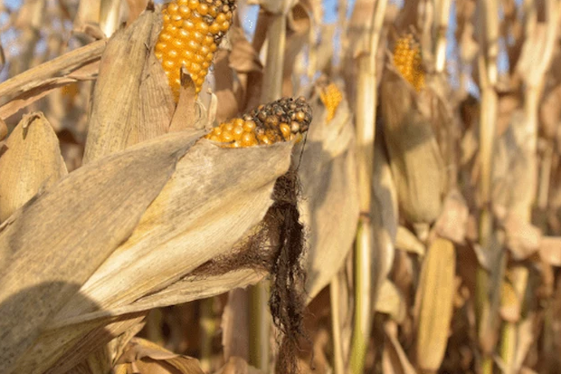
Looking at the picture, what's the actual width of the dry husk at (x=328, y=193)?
Close to 4.8 centimeters.

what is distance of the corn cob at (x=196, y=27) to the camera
Roughly 58.0 centimeters.

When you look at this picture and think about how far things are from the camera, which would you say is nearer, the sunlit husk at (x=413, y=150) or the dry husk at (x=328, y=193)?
Looks like the dry husk.

